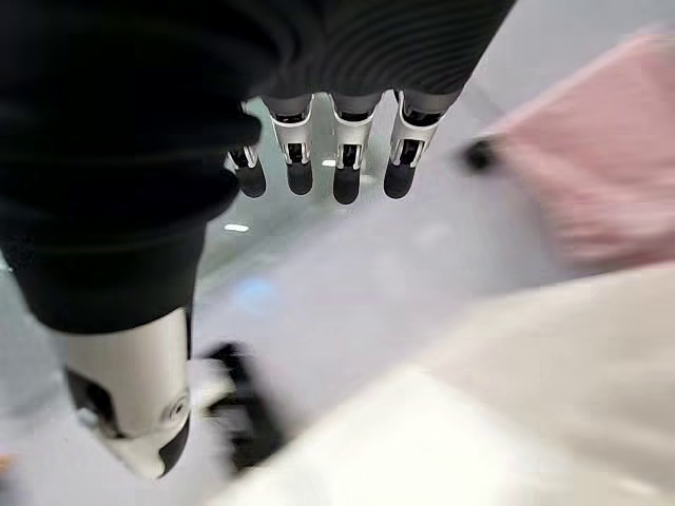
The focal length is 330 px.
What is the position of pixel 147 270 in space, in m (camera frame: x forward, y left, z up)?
(0.063, 0.033, 0.000)

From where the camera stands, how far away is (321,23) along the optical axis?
69mm

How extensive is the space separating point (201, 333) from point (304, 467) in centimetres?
30.0

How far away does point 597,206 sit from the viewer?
532mm

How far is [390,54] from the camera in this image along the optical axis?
81 mm

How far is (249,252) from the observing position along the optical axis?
645 millimetres

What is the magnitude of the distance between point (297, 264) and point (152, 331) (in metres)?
0.554

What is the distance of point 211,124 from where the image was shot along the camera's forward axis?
6.2 centimetres

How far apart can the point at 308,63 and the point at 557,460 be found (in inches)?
10.50

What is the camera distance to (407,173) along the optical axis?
19.5 cm

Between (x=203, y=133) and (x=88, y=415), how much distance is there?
0.085 meters

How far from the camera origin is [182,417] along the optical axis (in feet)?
0.358

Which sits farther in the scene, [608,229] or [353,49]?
[608,229]

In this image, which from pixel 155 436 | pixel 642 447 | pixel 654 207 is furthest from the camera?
pixel 654 207

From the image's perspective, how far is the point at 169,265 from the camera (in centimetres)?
6.6

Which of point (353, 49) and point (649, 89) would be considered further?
point (649, 89)

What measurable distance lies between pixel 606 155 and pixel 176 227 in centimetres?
72.3

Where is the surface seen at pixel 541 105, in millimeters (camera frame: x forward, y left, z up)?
(596, -391, 290)

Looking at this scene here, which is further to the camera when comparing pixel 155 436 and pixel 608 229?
pixel 608 229

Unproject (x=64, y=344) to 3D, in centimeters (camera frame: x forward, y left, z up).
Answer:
(6.7, 5.2, -1.5)

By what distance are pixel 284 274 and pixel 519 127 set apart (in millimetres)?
498

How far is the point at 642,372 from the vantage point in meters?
0.190

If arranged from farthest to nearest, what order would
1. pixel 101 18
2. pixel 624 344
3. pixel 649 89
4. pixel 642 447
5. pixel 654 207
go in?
pixel 649 89 > pixel 654 207 > pixel 624 344 > pixel 642 447 > pixel 101 18
